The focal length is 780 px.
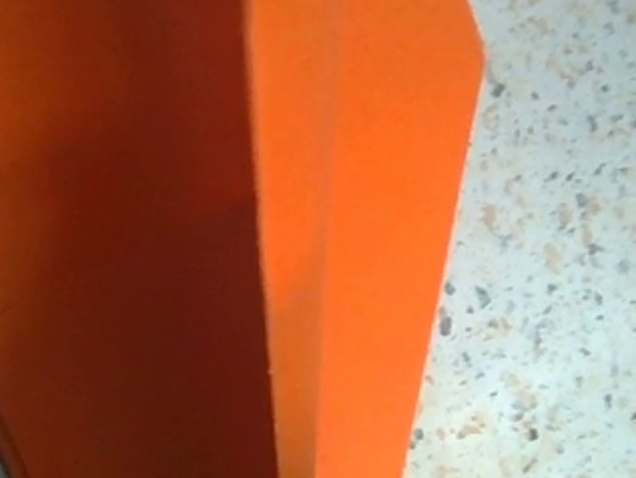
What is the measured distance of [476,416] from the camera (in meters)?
0.126

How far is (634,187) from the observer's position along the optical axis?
0.522 ft

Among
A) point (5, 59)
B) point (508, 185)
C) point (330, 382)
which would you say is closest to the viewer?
point (5, 59)

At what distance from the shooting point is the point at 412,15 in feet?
0.416

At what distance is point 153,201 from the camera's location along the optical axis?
93mm

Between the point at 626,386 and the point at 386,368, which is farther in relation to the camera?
the point at 626,386

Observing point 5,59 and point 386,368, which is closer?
point 5,59

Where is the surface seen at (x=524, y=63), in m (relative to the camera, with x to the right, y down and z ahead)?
(0.037, -0.031, 0.143)

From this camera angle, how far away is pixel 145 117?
93 mm

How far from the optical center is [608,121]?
15.6 cm

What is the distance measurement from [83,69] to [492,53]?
76 millimetres

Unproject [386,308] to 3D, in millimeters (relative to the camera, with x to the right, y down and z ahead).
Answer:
(10, 10, 117)

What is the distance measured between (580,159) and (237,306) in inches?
3.26

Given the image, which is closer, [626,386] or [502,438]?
[502,438]

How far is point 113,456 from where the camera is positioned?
3.43 inches

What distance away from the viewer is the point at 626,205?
0.157m

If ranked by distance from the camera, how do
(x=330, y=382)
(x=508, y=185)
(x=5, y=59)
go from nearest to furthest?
(x=5, y=59)
(x=330, y=382)
(x=508, y=185)

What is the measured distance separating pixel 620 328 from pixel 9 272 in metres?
0.115

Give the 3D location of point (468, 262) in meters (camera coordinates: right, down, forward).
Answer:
(0.024, 0.004, 0.129)

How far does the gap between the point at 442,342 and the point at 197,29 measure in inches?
2.39

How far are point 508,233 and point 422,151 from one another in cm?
2.3

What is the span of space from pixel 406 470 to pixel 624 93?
9.2 cm

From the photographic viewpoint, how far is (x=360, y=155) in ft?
0.385
